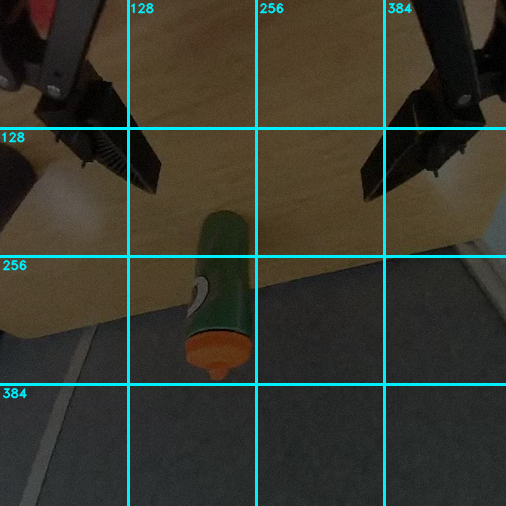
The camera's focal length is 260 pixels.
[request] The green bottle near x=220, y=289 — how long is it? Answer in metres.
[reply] 0.218
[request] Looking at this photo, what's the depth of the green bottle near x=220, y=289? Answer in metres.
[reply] 0.286
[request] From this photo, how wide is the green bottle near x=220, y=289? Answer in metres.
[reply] 0.066
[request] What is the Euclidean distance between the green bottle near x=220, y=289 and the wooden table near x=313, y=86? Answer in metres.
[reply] 0.237
